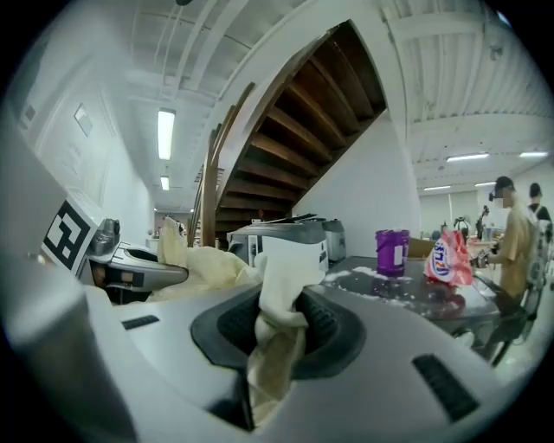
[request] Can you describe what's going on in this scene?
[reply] A camera looks out over a grey device with a pale cloth hanging across its dark opening, in a large white room. Behind it are a dark table with a purple container and a red and white bag, and a wooden staircase rises beyond. People are standing on the right side of the room.
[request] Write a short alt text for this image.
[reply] A wide-angle view of a workshop-like room with a pale cloth in the foreground, a purple container on a dark table, and a wooden staircase behind.
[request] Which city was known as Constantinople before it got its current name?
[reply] Istanbul
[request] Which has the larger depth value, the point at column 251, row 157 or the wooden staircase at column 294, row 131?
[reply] point at column 251, row 157
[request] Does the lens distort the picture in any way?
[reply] Yes, it's a fisheye-style view with curved lines and dark corners.
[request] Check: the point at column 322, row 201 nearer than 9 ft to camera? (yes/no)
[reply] yes
